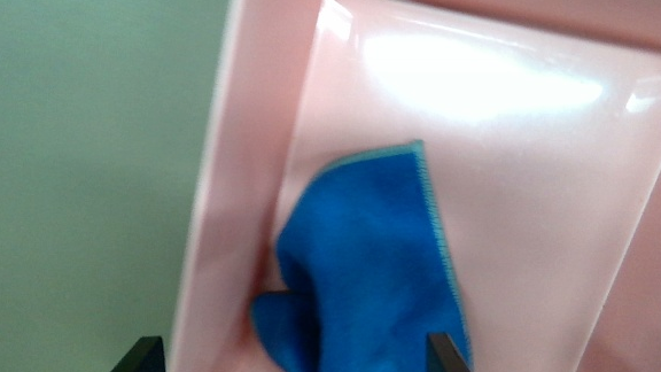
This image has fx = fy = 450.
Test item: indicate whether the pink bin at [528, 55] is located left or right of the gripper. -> Right.
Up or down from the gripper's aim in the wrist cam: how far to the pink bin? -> Up 0.120 m.
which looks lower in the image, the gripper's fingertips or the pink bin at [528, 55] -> The gripper's fingertips.
